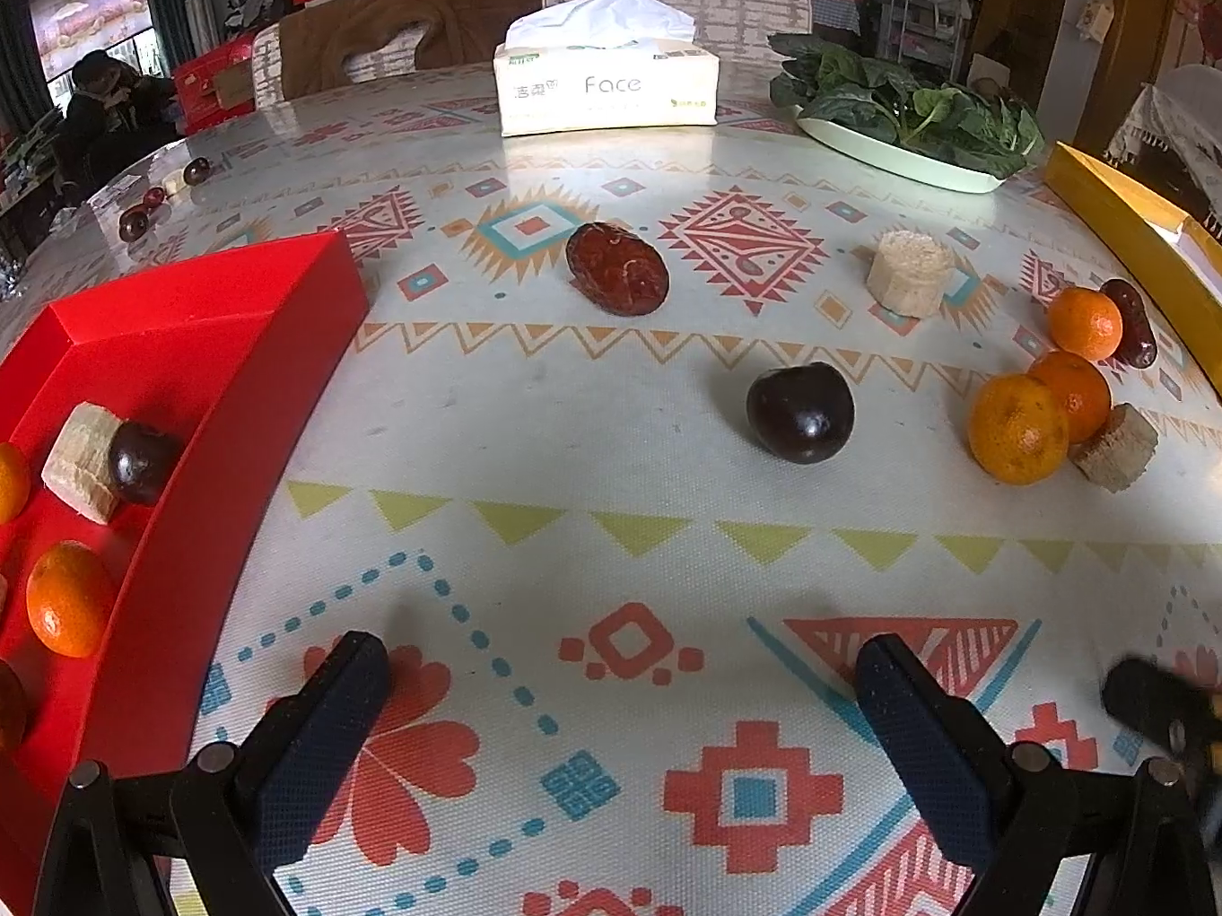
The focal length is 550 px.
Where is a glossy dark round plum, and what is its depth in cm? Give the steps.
Position in the image: (799, 413)
Endpoints: (791, 367), (810, 464)
Apparent size = √((810 − 791)² + (464 − 367)²) = 99 px
Actual size ≈ 2.5 cm
Distance = focal length × actual size / apparent size = 550 × 2.5 / 99 = 13.9 cm
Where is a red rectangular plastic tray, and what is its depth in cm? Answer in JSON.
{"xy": [205, 375], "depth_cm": 16.9}
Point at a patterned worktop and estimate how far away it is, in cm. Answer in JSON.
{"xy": [627, 501], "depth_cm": 14.1}
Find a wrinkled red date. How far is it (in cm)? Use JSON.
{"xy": [618, 269], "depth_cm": 16.8}
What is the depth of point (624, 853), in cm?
9.1
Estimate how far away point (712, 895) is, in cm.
8.5
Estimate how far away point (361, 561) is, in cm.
12.9
